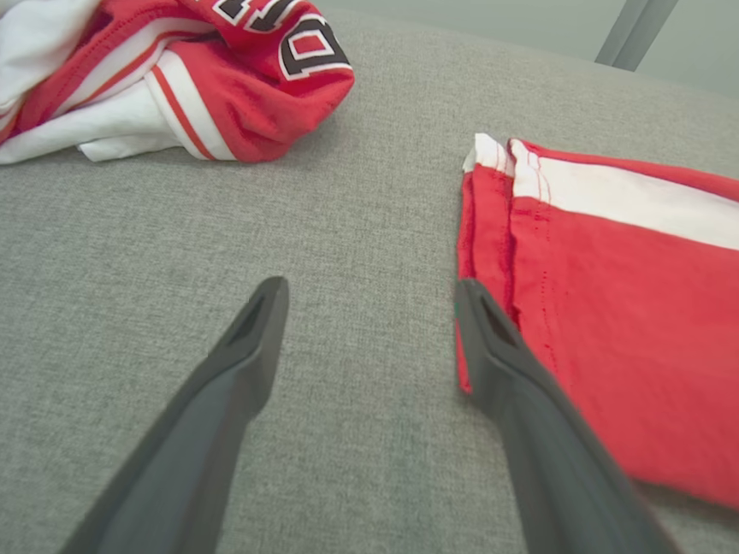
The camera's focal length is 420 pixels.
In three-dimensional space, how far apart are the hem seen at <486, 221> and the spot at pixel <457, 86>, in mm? approx. 134 mm
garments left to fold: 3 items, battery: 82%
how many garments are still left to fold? there are 3 items left to fold.
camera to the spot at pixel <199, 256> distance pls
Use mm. approx. 156 mm
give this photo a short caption gripper over red and white clothing
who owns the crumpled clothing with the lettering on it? can't tell from the photo
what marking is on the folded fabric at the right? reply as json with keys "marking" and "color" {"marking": "stripe", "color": "white"}
